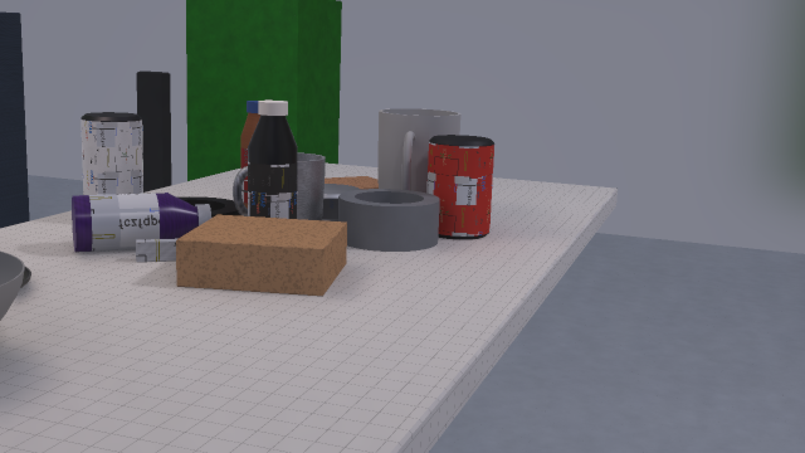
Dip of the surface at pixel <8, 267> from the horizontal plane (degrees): 74°
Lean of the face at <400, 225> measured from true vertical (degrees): 0°
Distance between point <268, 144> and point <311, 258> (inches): 7.3 inches
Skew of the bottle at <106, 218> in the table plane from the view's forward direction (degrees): 67°
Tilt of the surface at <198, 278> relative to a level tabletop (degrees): 90°
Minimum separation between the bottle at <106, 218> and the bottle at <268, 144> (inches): 1.4 inches
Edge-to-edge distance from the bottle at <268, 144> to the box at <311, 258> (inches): 1.2 inches
